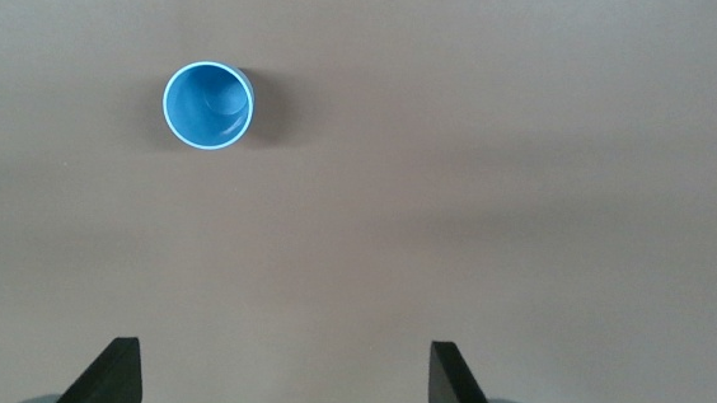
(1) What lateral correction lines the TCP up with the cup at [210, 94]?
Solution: left: 10.5 cm
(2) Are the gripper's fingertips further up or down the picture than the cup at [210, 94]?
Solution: down
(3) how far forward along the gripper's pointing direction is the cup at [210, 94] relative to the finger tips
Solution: 37.6 cm
